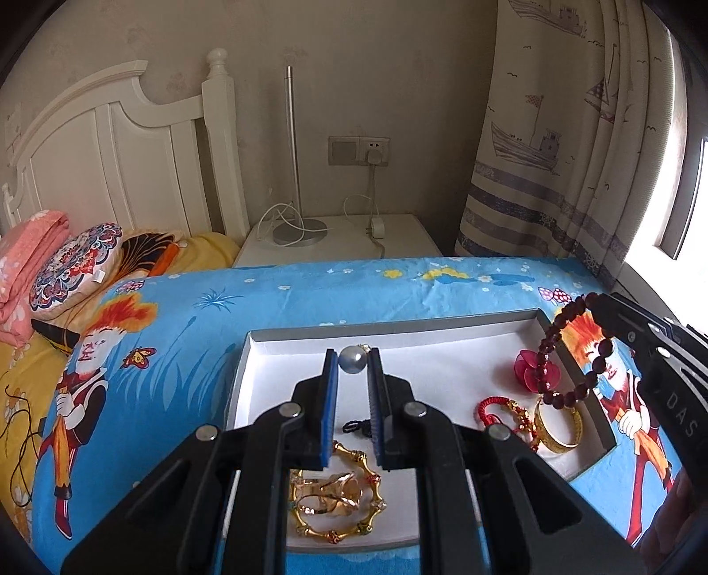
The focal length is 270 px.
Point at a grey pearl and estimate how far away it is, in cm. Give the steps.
Location: (352, 361)
Endpoints: (349, 373), (356, 344)
Span in the image = √((356 − 349)² + (373 − 344)²) = 30 px
Real span ≈ 1.4 cm
Depth = focal length × real span ÷ span in the image = 270 × 1.4 ÷ 30 = 12.6 cm
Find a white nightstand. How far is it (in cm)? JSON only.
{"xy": [340, 240], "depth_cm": 70.8}
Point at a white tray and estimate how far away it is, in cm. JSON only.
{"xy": [443, 330], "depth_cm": 24.1}
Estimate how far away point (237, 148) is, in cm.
67.4
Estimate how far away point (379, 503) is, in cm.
13.4
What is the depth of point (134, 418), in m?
0.168
